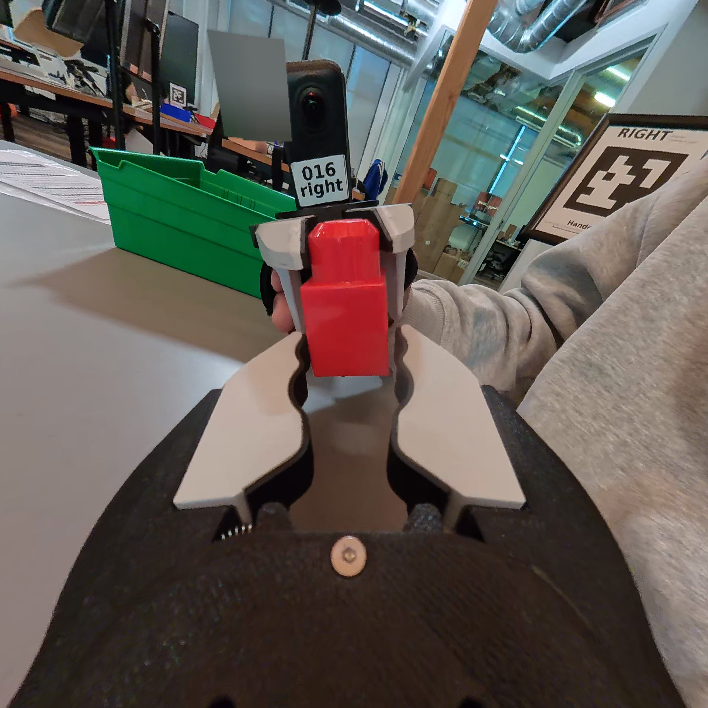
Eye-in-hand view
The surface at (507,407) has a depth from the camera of 0.085 meters.
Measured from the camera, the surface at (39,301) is 0.245 meters away.
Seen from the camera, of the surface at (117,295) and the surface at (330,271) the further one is the surface at (117,295).
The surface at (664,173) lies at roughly 0.619 meters from the camera.
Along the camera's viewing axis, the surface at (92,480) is 0.152 meters out.
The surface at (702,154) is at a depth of 0.586 meters.
